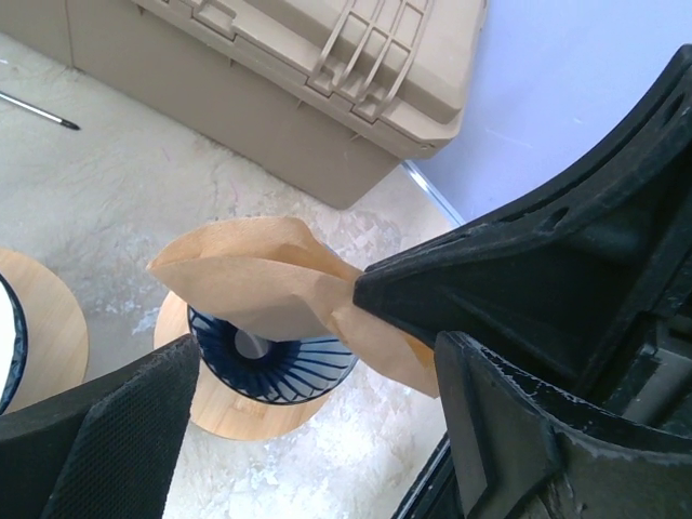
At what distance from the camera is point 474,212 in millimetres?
648

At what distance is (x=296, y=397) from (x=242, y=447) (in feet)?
0.670

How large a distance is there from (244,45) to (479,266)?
0.912 feet

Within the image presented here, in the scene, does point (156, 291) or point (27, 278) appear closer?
point (27, 278)

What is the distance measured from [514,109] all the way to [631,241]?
474mm

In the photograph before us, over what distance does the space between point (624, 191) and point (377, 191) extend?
1.562 ft

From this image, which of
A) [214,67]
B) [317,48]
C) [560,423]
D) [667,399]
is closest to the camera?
[560,423]

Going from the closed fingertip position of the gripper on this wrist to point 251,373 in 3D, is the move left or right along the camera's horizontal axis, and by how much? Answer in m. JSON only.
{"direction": "left", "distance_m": 0.045}

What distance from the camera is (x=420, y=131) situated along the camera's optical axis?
1.183 feet

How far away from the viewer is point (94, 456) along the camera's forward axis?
80 millimetres

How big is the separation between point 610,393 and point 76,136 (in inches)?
18.74

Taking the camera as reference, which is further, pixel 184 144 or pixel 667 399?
pixel 184 144

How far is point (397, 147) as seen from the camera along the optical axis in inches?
14.82

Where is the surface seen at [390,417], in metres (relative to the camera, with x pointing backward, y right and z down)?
(-0.471, 0.046, 0.161)

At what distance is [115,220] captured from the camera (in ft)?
1.388

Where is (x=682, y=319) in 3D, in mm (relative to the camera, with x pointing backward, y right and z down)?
(-101, 75, 13)

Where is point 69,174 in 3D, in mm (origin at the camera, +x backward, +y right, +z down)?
(-419, -250, -77)

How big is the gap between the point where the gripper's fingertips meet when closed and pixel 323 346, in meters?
0.122

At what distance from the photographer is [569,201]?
0.368 ft

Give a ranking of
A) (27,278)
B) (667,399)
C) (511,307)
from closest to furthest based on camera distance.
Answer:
(667,399) < (511,307) < (27,278)

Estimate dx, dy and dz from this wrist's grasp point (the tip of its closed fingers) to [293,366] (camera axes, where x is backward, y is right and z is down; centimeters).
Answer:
(-11.8, -2.3, 3.5)

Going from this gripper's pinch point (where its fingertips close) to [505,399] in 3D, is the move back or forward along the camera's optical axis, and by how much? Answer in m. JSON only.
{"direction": "back", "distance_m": 0.058}

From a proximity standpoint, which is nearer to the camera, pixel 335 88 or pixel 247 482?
pixel 335 88

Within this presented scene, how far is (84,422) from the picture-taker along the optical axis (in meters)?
0.078

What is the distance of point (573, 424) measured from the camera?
0.078m

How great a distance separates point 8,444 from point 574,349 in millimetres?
124

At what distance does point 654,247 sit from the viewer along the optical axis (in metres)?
0.097
